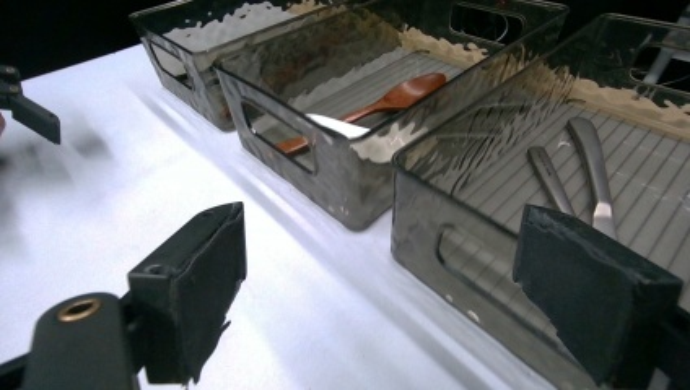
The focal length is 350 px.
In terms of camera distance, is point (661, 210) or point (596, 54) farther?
point (596, 54)

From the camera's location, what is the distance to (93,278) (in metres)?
0.228

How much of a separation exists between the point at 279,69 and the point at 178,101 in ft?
0.436

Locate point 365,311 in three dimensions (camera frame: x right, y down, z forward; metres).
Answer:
(0.012, 0.064, 0.197)

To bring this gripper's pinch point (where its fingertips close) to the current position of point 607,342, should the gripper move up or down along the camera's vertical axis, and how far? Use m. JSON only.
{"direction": "down", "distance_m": 0.019}

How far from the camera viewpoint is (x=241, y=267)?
91 millimetres

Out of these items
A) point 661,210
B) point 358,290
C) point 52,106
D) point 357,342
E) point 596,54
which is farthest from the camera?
point 52,106

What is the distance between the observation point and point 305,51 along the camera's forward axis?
334mm

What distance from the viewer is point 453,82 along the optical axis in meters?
0.217

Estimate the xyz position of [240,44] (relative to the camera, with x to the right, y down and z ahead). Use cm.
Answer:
(-8.6, -12.7, 29.3)

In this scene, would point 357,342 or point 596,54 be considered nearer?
point 357,342

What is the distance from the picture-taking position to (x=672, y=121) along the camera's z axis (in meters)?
0.282

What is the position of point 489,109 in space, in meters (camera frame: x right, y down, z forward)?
(0.089, -0.053, 0.215)

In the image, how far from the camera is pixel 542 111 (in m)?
0.293

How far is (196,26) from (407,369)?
42.0 cm

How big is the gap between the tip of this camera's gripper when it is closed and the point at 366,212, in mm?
117

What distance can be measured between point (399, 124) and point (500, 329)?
117 millimetres

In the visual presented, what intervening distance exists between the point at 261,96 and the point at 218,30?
262 millimetres

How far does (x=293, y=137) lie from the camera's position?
315 millimetres

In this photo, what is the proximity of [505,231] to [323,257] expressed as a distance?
0.119 m

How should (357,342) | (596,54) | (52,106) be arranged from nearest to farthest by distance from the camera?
(357,342) < (596,54) < (52,106)

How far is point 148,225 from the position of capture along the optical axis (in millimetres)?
256

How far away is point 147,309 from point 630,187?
0.299 metres

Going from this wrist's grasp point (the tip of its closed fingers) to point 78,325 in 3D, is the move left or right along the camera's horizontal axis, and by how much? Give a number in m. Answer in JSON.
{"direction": "left", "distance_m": 0.051}

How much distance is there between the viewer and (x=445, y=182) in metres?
0.226

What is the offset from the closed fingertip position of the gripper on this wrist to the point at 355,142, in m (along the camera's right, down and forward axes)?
(-0.003, -0.036, 0.070)

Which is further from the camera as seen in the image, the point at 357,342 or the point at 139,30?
the point at 139,30
